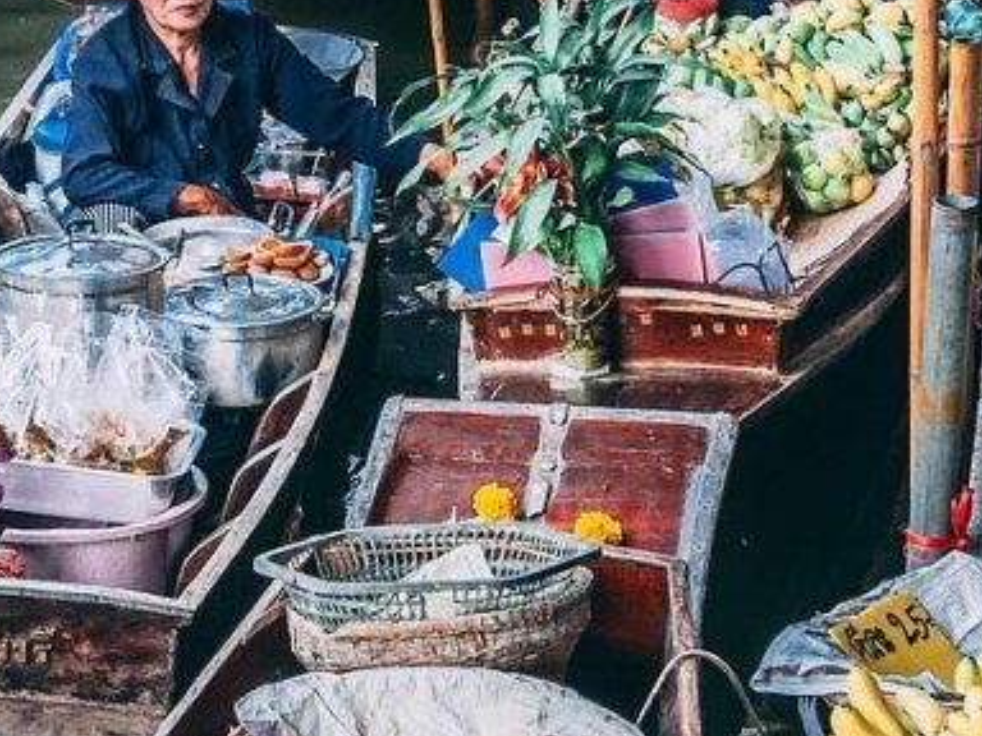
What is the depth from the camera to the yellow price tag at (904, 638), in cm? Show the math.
Edges: (830, 639), (952, 639)
Actual span parallel to the image plane ≈ 18.1 cm
Span in pixels = 952 - 830 = 122 px
Focal length ≈ 2790 px
Depth = focal length · actual span / span in pixels = 2790 · 18.1 / 122 = 413.9 cm
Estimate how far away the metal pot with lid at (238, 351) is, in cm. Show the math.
Edges: (165, 314), (331, 314)
Actual span parallel to the image plane ≈ 36.1 cm
Span in pixels = 331 - 165 = 166 px
Depth = focal length · actual span / span in pixels = 2790 · 36.1 / 166 = 606.7 cm
